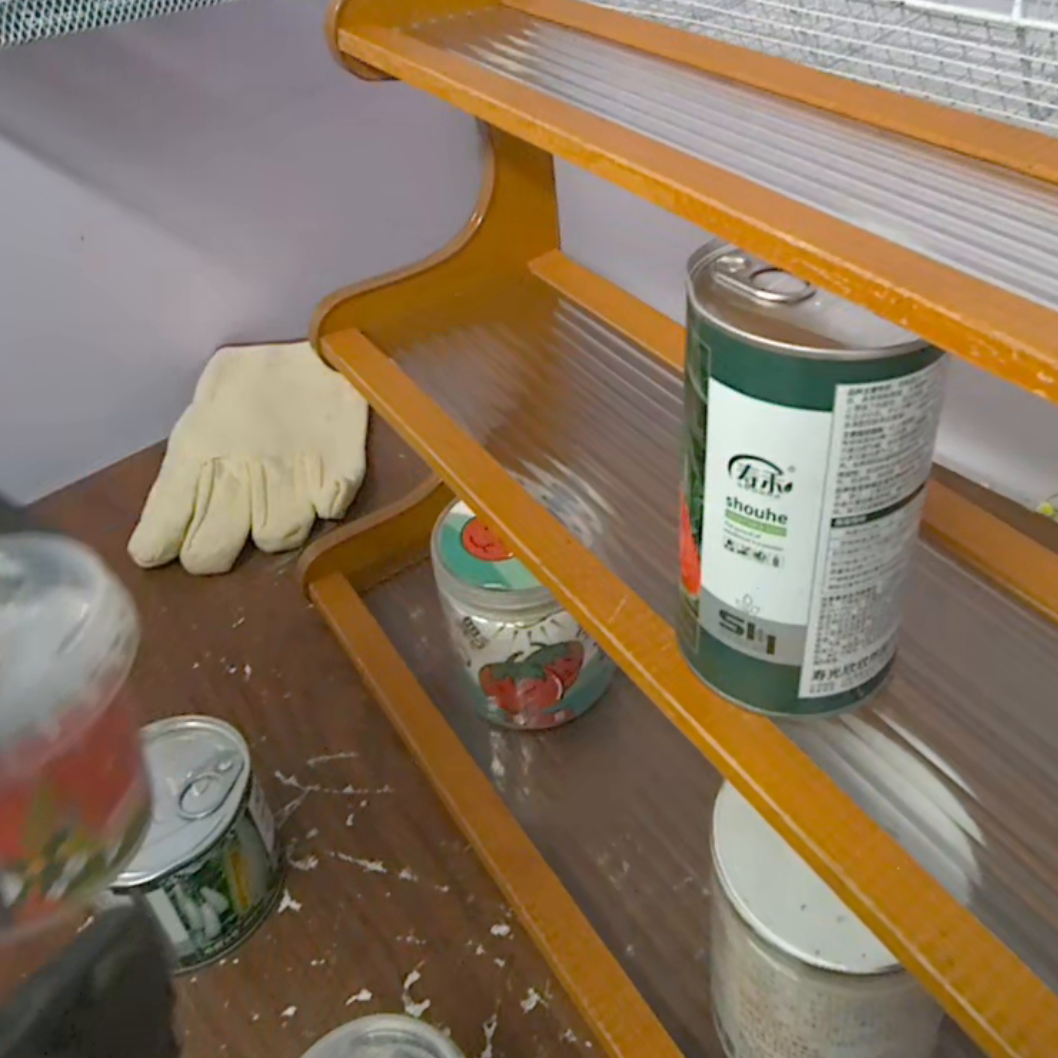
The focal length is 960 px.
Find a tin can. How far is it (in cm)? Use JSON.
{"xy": [814, 395], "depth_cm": 23.6}
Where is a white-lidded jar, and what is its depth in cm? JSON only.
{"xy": [824, 1014], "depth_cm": 29.4}
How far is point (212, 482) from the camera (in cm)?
63.9
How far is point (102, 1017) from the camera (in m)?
0.087
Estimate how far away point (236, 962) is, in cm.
40.5
